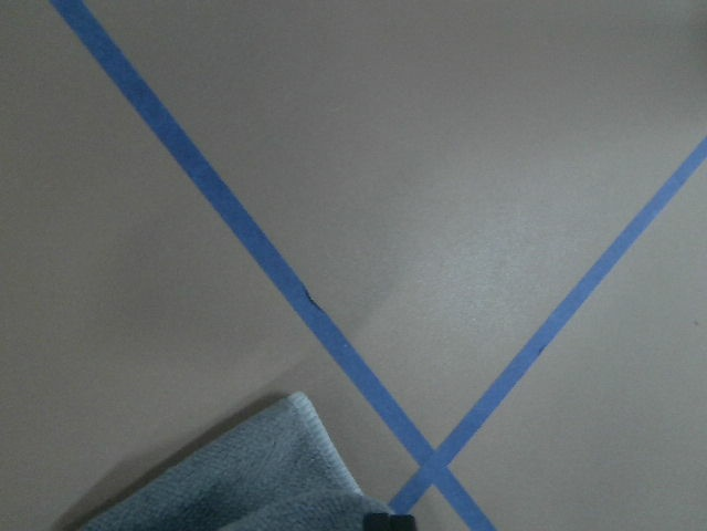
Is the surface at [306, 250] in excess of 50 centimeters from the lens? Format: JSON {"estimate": false}
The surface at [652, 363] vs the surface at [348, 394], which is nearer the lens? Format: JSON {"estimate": "surface at [348, 394]"}
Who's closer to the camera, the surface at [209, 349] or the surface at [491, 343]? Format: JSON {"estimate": "surface at [209, 349]"}
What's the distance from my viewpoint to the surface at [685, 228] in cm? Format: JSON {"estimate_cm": 31.4}
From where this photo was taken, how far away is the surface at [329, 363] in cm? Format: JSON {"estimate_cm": 22.4}
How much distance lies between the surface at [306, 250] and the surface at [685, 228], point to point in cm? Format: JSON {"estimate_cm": 24.2}
